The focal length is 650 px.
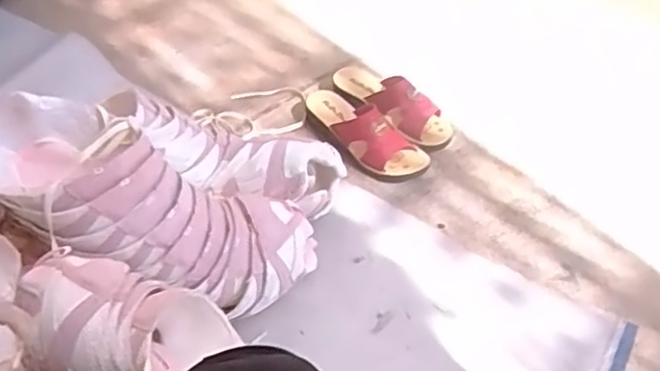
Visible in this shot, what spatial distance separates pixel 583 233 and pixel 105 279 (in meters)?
0.696

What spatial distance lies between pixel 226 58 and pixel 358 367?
615 mm

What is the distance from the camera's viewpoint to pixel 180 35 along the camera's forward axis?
1.186m

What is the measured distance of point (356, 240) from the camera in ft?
2.939

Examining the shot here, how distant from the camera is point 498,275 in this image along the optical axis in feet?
2.898

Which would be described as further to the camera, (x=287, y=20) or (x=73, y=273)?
(x=287, y=20)

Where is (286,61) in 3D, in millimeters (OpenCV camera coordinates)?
(-79, -222, 1162)

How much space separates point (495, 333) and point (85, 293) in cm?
52.5

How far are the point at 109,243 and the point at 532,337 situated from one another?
20.80 inches

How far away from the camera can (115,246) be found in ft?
2.192

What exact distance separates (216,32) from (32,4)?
0.375 meters

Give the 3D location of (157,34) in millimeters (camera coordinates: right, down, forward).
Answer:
(-317, -278, 1186)

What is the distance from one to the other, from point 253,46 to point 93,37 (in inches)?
11.22

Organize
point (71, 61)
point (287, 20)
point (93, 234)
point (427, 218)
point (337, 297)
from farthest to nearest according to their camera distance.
point (287, 20) → point (71, 61) → point (427, 218) → point (337, 297) → point (93, 234)

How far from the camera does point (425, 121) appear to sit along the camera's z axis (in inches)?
40.25

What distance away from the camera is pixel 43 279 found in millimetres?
522

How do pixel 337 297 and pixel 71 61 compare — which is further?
pixel 71 61

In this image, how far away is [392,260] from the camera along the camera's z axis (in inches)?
34.83

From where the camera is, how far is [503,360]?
0.803 metres

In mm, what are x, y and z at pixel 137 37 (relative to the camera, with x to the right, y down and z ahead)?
(-350, -270, 1171)

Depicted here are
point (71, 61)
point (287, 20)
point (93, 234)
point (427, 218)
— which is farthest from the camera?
point (287, 20)

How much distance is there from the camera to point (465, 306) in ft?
2.783

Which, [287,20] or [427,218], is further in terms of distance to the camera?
[287,20]
